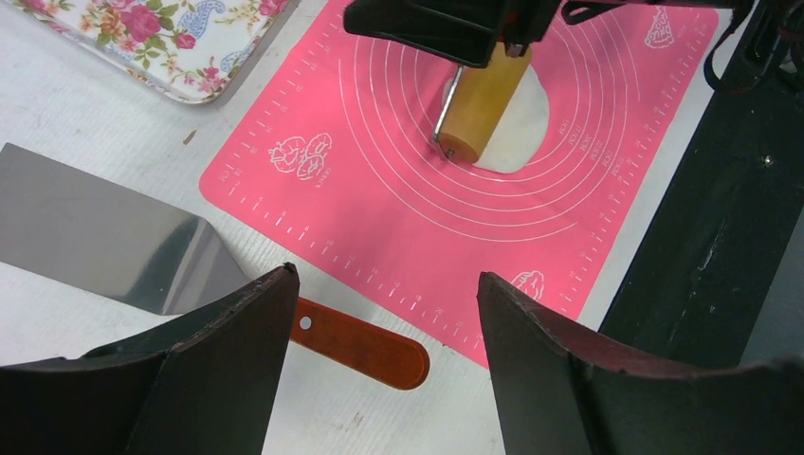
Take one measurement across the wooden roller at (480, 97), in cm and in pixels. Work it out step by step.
Real span: about 3.9 cm
Edge pixels: (456, 85), (504, 110)
Apparent span = sqrt((504 - 456)^2 + (110 - 85)^2) = 54 px
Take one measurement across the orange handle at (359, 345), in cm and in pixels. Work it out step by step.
Real span: about 2.4 cm
Edge pixels: (351, 368), (368, 323)
Apparent span = sqrt((368 - 351)^2 + (368 - 323)^2) = 48 px
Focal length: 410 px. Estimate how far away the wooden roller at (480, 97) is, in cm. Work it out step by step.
Depth = focal length * real span / apparent span = 410 * 3.9 / 54 = 29.6 cm
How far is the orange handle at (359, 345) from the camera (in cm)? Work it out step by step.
Depth = focal length * real span / apparent span = 410 * 2.4 / 48 = 20.5 cm
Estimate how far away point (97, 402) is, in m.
0.054
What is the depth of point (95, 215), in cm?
27.0
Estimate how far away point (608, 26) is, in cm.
36.3
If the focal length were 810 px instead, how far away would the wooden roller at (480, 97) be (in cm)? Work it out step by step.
Depth = focal length * real span / apparent span = 810 * 3.9 / 54 = 58.5 cm
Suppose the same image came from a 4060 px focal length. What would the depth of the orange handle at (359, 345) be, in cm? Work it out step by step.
Depth = focal length * real span / apparent span = 4060 * 2.4 / 48 = 203.0 cm
